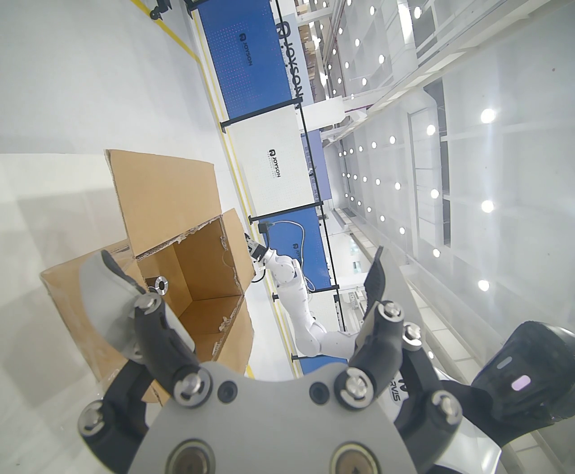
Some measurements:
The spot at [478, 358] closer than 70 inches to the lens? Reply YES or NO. NO
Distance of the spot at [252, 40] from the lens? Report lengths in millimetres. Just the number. 2613
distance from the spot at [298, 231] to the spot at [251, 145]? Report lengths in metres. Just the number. 1.406
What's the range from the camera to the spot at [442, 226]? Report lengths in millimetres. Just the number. 5178
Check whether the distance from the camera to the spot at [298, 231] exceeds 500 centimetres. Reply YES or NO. NO
